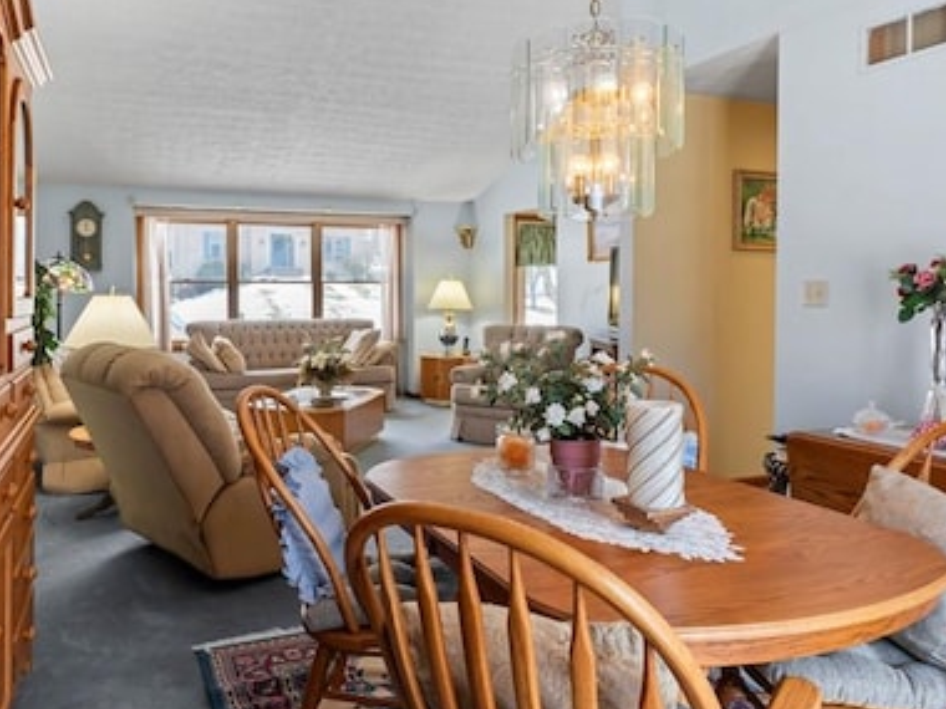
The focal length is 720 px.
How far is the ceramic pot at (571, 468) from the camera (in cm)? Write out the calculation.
Opposite edges: (579, 438), (579, 497)
Real size: about 13.9 cm
Size in the image = 497 - 438 = 59 px
Depth = focal length * real size / size in the image = 720 * 13.9 / 59 = 169.6 cm
